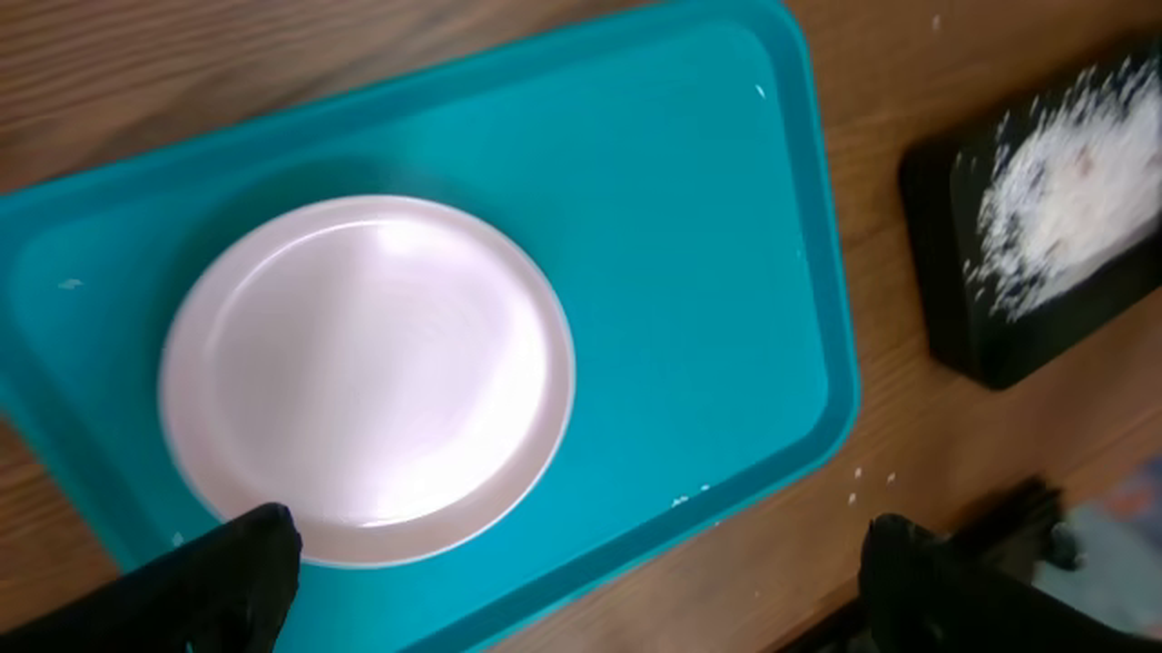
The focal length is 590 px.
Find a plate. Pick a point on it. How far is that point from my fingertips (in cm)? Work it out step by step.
Where the fingertips would meet: at (577, 536), depth: about 9.5 cm
Plate: at (369, 380), depth: about 28.6 cm
Ahead = object depth - fingertip depth = 28.6 - 9.5 = 19.1 cm
Right of the fingertips: about -10.3 cm
Down from the fingertips: about -0.8 cm
Distance = sqrt(ahead^2 + right^2 + down^2) = sqrt(19.1^2 + (-10.3)^2 + (-0.8)^2) = 21.7 cm
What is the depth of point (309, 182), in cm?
26.6
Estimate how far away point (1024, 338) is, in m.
0.439
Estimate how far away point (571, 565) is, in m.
0.364
